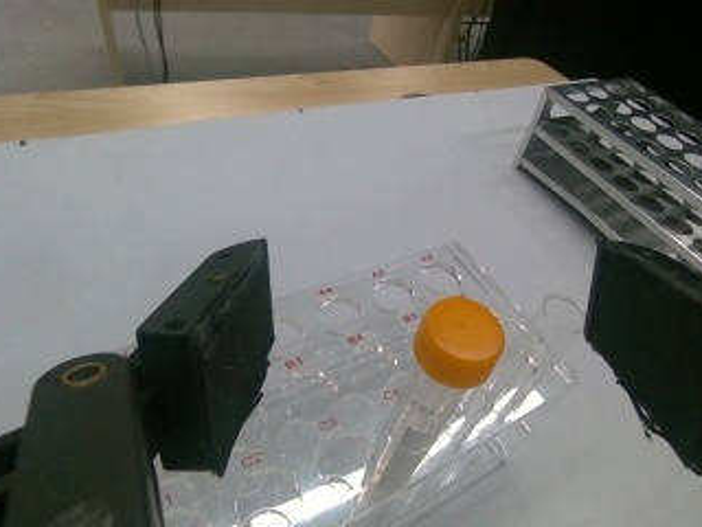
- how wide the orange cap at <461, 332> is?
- approx. 1.9cm
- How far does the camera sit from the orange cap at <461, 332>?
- approx. 11.4cm
